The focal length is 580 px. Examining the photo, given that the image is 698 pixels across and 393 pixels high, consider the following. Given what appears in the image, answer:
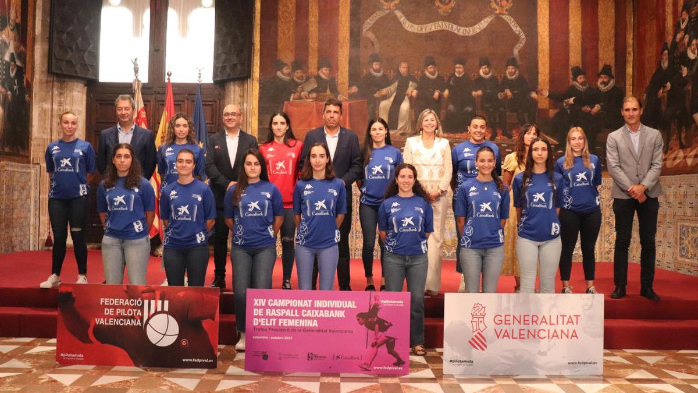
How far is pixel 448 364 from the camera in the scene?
4227 mm

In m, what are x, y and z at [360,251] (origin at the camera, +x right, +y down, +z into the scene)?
(0.19, 0.85, 9.04)

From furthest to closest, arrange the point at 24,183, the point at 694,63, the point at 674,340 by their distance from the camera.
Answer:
the point at 24,183, the point at 694,63, the point at 674,340

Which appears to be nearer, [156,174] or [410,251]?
[410,251]

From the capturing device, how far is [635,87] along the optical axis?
905 centimetres

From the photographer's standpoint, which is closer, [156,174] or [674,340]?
[674,340]

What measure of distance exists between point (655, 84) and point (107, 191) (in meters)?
7.55

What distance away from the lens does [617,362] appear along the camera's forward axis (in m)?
4.68

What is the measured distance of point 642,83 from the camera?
881 cm

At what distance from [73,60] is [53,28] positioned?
52 cm

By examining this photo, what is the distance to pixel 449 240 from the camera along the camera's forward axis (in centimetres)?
892

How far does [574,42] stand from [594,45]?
12.4 inches

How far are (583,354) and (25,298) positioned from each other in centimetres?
485

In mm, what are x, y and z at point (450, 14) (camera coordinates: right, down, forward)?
(1614, -2896, 9258)

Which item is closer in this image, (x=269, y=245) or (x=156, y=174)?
(x=269, y=245)

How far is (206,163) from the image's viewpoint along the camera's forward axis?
5.36 metres

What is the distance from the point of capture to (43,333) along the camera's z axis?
5.15 m

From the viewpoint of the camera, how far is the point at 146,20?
9.59 m

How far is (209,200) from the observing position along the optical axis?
15.2 ft

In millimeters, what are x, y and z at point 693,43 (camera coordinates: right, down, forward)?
(4408, -1960, 7457)

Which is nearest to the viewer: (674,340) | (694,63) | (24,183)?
(674,340)

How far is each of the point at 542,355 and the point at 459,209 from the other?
1277mm

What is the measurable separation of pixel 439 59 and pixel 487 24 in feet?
3.15
